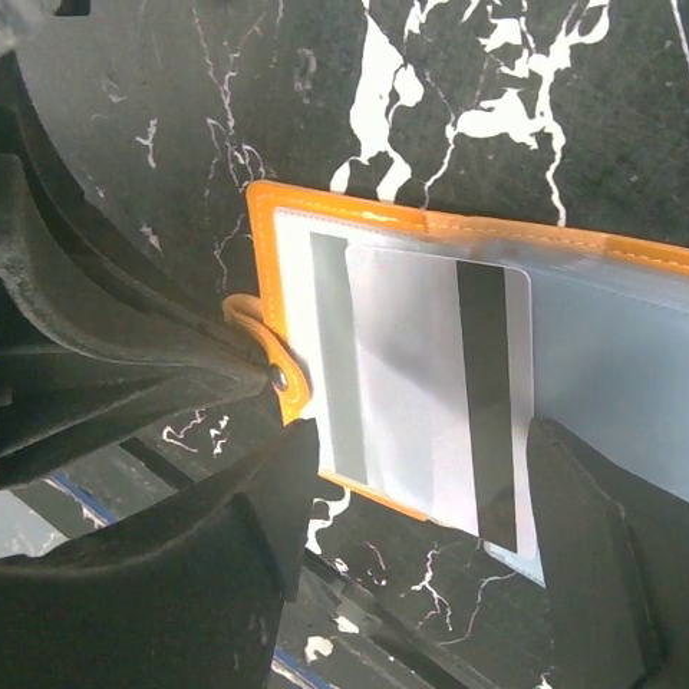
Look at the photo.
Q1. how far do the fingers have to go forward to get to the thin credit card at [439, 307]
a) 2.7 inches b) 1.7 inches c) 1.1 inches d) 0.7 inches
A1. c

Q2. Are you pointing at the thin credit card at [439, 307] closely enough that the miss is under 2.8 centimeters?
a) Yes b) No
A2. a

